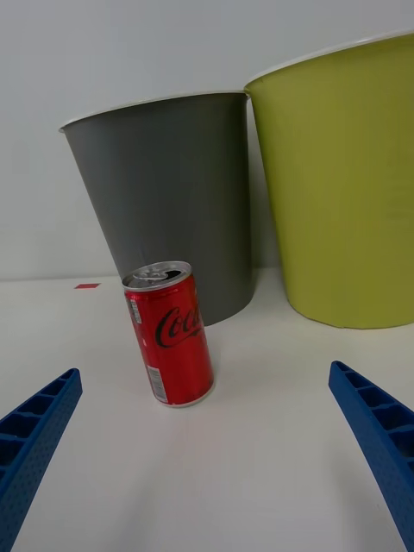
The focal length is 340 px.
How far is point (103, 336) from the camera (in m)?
0.40
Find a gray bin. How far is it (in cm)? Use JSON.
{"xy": [168, 190], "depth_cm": 31.2}
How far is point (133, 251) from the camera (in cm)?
35.1
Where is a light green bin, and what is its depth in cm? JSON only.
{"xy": [345, 181], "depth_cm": 26.6}
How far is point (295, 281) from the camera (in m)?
0.35
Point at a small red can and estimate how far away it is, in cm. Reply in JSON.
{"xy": [168, 335], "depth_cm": 23.6}
